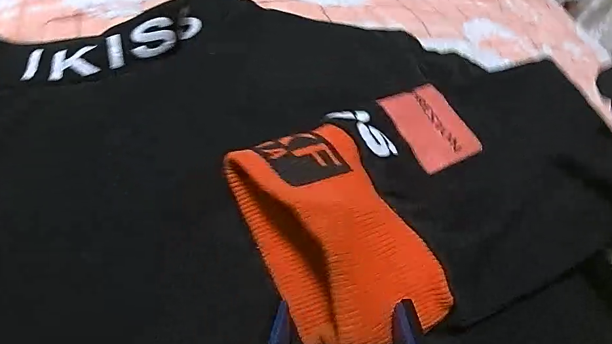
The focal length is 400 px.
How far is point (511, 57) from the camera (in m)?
0.31
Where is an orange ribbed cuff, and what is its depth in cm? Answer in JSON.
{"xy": [337, 240], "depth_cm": 12.3}
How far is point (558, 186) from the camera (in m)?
0.20
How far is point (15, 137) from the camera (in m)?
0.11
